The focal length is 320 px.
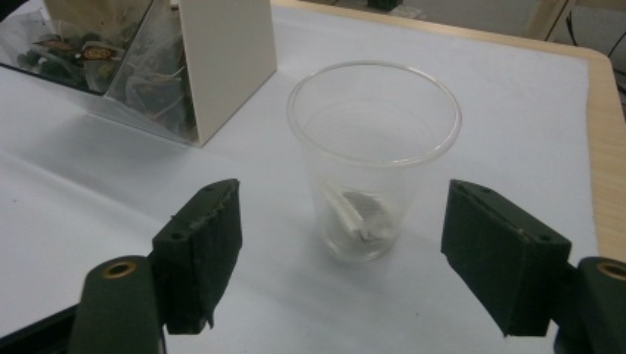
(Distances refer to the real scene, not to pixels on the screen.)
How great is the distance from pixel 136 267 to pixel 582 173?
288 mm

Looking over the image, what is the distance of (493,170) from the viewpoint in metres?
0.235

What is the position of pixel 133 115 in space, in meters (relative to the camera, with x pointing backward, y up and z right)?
(-0.216, 0.042, -0.121)

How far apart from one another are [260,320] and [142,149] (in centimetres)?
17.0

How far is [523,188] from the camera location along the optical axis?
0.224 m

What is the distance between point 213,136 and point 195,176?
0.043 m

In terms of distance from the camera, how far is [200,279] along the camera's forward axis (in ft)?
0.228

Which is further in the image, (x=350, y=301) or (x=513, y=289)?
(x=350, y=301)

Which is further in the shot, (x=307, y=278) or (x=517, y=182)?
(x=517, y=182)

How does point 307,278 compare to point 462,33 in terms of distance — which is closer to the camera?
point 307,278

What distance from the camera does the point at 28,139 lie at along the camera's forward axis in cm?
26.7

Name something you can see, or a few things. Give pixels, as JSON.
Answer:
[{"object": "clear cup", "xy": [374, 155]}]

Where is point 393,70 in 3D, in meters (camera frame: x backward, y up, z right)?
(-0.154, 0.052, 0.039)

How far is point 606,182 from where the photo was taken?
24.3 cm

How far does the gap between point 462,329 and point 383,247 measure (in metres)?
0.058

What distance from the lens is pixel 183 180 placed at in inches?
9.17

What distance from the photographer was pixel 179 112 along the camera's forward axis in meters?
0.234

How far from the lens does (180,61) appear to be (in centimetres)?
22.0
